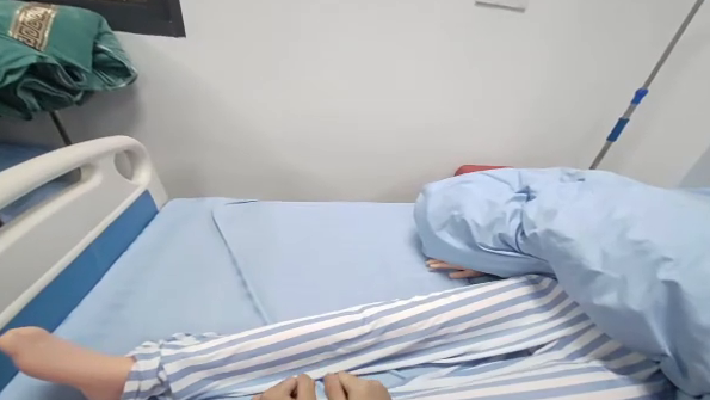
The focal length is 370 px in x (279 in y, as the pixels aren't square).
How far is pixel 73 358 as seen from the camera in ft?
1.494

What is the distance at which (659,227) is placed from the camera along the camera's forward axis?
1.529 feet

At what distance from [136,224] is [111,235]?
11.4 cm

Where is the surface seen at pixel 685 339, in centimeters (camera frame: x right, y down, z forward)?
(37.4, 20.6, 36.0)

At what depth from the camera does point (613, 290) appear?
45.0 centimetres

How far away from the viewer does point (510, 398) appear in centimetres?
40.6

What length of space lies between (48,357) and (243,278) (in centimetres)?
34.8

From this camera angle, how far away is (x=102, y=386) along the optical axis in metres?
0.459

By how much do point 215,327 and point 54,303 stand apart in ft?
0.829

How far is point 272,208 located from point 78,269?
48.3 cm

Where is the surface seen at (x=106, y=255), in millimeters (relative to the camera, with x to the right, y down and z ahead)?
(-492, 156, 773)

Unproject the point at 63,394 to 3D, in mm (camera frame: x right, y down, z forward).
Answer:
(-405, 360, 503)

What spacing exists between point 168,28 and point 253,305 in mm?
1138

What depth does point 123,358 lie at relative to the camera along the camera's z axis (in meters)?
0.475

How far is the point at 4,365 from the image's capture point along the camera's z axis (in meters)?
0.494

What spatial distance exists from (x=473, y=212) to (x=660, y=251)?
32.4 centimetres

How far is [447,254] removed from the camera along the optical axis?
0.803m

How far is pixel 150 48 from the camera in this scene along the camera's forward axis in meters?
1.301
